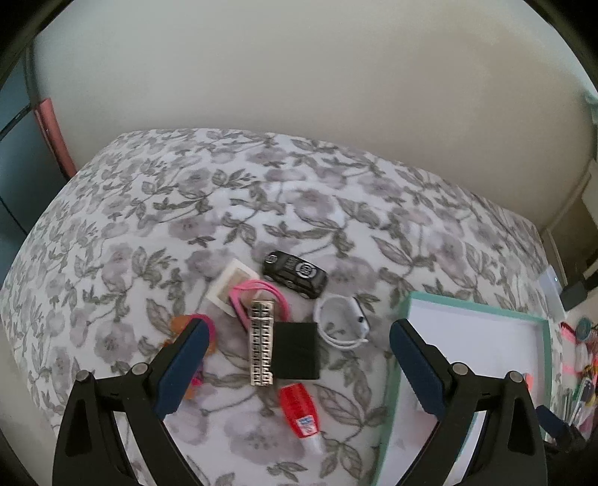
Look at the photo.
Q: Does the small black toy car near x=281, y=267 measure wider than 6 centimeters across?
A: no
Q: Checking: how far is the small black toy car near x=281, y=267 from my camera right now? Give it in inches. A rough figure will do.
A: Approximately 9 inches.
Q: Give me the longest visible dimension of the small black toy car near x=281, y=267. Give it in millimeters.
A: It's about 73 millimeters long.
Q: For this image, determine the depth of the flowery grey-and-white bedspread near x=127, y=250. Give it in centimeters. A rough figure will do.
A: It's 27 centimeters away.
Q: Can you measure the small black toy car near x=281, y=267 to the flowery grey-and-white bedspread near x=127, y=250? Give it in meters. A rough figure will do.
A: My estimate is 0.23 meters.
